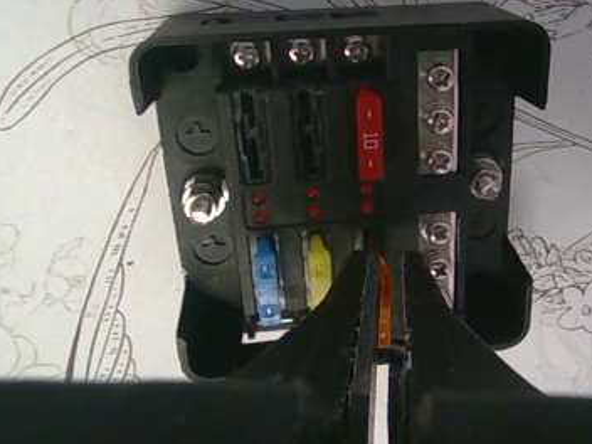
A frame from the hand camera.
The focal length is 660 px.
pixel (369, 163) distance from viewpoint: 150 millimetres
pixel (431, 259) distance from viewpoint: 163 millimetres
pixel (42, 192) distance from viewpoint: 182 millimetres
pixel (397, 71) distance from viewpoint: 143 millimetres
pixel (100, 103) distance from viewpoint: 172 millimetres
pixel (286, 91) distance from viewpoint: 145 millimetres
